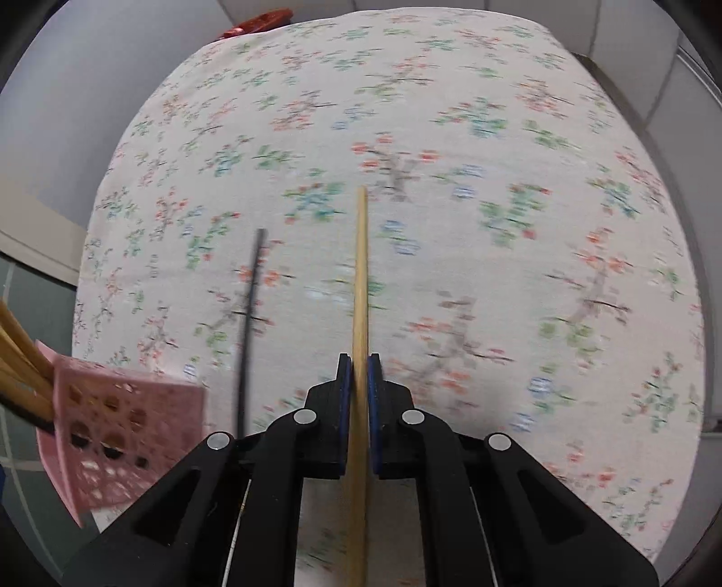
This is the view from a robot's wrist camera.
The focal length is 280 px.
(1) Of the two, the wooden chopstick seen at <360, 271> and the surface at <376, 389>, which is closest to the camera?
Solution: surface at <376, 389>
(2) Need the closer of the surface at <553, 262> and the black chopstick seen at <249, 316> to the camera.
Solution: surface at <553, 262>
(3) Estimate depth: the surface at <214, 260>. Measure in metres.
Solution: 0.17
